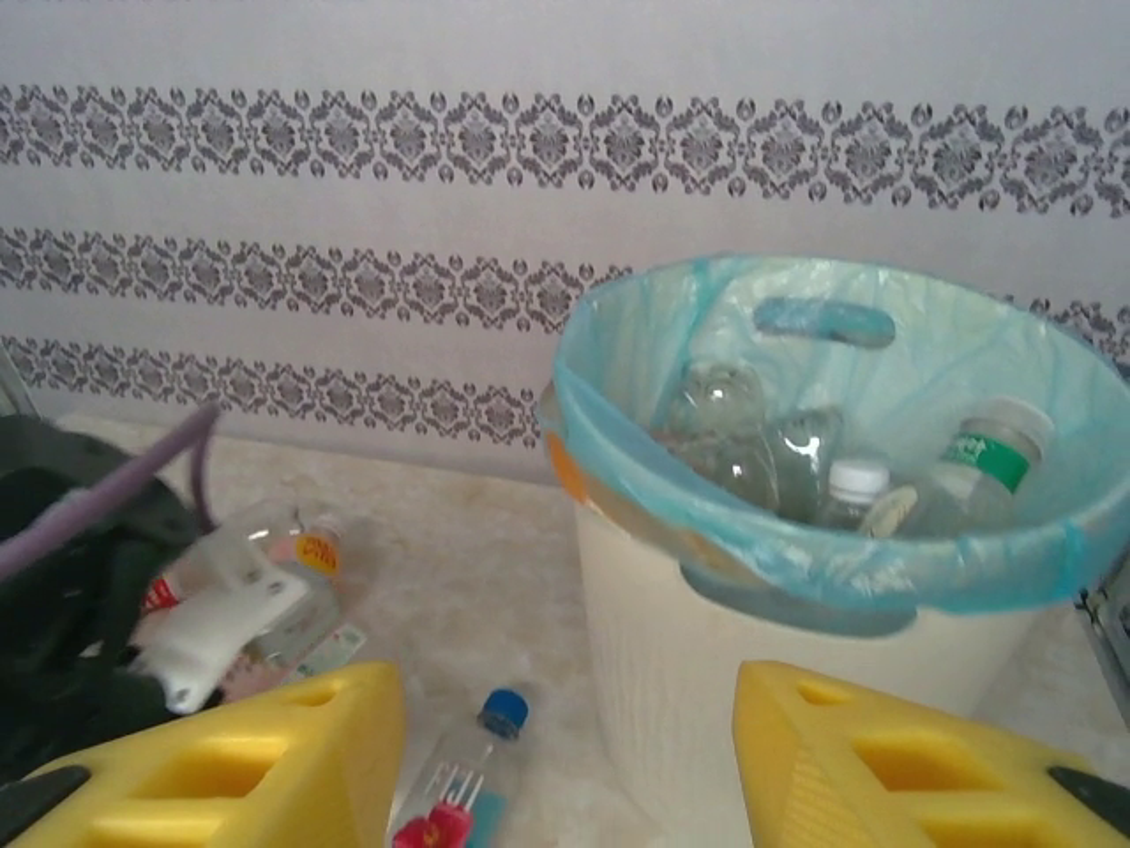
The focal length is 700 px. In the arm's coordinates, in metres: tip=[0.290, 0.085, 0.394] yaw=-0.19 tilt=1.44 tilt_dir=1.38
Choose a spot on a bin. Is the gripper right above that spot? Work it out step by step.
Bin: pixel (654, 654)
Going straight down, the gripper lands: below the picture
Offset right in the picture ~ 0.038 m
Offset up in the picture ~ 0.161 m
Picture right, in the arm's axes = (cos(yaw), sin(yaw)) = (cos(-0.19), sin(-0.19)) = (0.982, -0.189)
Picture up, in the arm's axes = (-sin(yaw), cos(yaw)) = (0.189, 0.982)
Move = offset right * picture right + offset up * picture up = 0.038 * (0.982, -0.189) + 0.161 * (0.189, 0.982) = (0.068, 0.151) m
Goal = tip + move = (0.290, 0.085) + (0.068, 0.151) = (0.358, 0.236) m
Distance to move = sqrt(0.068**2 + 0.151**2) = 0.166 m
Lined up (within 0.02 m)? 0.166 >= 0.02, so no
